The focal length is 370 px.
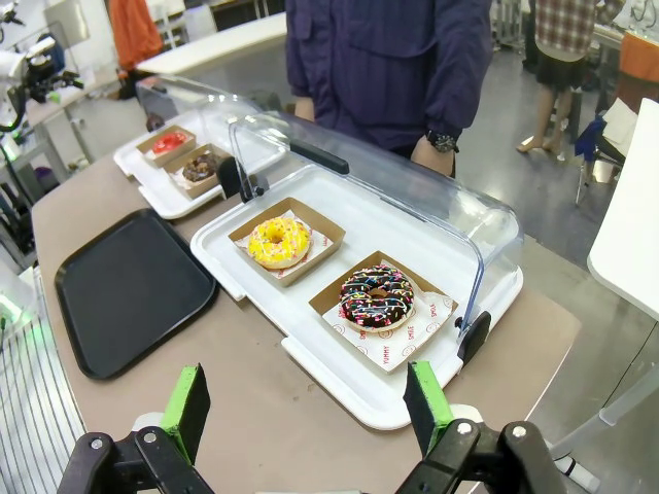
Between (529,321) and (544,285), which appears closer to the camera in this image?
(529,321)

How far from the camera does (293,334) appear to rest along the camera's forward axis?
1.553 ft

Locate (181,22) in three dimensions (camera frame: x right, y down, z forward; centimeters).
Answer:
(-172.2, -270.4, 349.4)

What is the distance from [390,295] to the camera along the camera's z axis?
456 mm

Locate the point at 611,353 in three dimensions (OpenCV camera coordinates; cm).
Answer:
(115.5, 40.7, 117.9)

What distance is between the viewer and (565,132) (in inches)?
90.48

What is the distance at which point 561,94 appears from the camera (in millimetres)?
1894

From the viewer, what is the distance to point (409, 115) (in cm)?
74.5

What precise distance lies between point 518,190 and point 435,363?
1990 mm

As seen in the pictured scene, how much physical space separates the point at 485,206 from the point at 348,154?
16.4cm

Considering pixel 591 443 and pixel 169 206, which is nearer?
pixel 169 206

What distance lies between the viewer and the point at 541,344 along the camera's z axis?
0.421m

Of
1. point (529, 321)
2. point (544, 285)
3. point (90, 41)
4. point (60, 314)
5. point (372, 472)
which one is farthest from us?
point (90, 41)

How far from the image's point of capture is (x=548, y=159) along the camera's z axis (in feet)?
7.435

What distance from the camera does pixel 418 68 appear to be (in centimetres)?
66.3

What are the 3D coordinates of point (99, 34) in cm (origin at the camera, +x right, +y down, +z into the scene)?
(-295.5, -282.2, 350.9)

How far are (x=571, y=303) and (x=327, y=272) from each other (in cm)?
136.4

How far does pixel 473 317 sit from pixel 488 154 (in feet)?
7.543

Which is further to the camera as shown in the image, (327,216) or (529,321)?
(327,216)

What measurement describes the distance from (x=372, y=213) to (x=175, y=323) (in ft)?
1.197

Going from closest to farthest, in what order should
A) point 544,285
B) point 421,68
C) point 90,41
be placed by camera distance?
point 421,68, point 544,285, point 90,41

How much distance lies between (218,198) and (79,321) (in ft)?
1.179

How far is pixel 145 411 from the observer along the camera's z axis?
41.4cm
